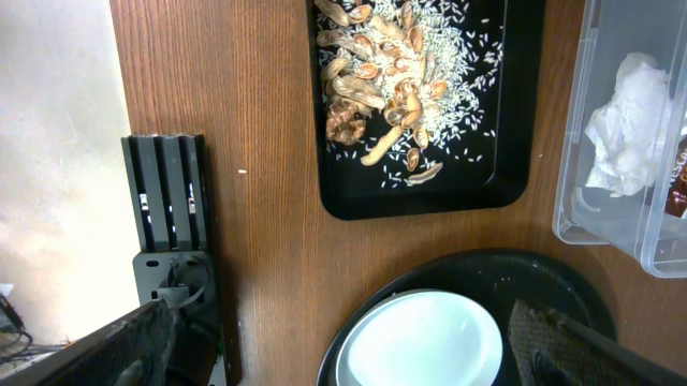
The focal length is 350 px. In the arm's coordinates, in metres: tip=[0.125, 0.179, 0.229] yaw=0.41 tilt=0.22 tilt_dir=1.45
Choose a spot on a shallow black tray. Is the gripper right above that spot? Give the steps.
Shallow black tray: at (497, 277)
Spot straight below the gripper: (313, 163)
Gap right in the picture ≈ 0.198 m
Gap up in the picture ≈ -0.126 m
Picture right, in the arm's axes = (cos(yaw), sin(yaw)) = (cos(0.41), sin(0.41)) = (0.917, 0.399)
Picture up, in the arm's axes = (-sin(yaw), cos(yaw)) = (-0.399, 0.917)
Move = gap right × picture right + gap up × picture up = 0.198 × (0.917, 0.399) + (-0.126) × (-0.399, 0.917) = (0.232, -0.037) m
Target = tip + move = (0.125, 0.179) + (0.232, -0.037) = (0.357, 0.142) m
Length of the move = √(0.232² + (-0.037)²) = 0.235 m
Lined up (within 0.02 m)? 0.235 ≥ 0.02, so no
